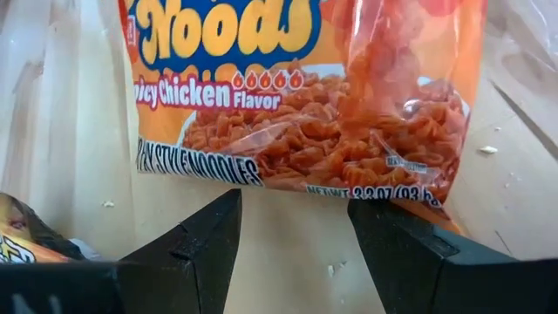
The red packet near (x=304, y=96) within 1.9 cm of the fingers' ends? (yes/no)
no
